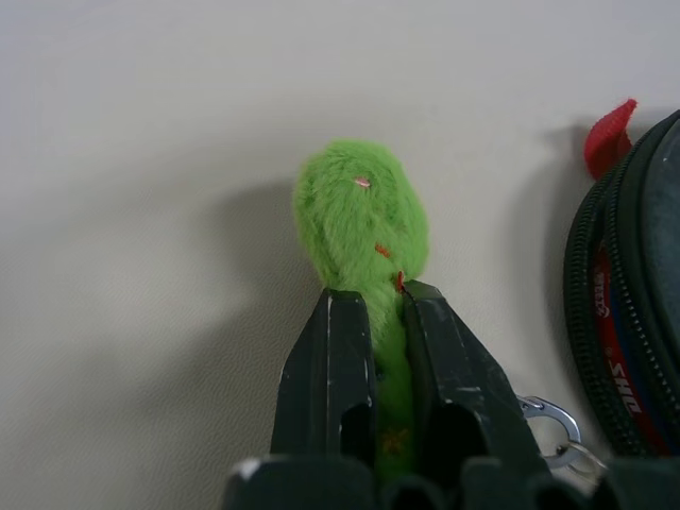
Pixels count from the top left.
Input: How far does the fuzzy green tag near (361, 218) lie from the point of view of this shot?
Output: Roughly 9.5 cm.
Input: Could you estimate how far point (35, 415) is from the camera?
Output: Maybe 9.1 cm.
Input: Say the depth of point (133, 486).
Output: Maybe 8.6 cm.
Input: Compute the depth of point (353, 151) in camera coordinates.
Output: 10.4 cm or so.
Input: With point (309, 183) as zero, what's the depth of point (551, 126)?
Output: Something like 5.7 cm.
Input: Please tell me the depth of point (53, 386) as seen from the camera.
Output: The depth is 9.4 cm.
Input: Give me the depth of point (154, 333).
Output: 10.3 cm from the camera.
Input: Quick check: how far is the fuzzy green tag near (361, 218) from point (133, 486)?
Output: I get 7.4 cm.
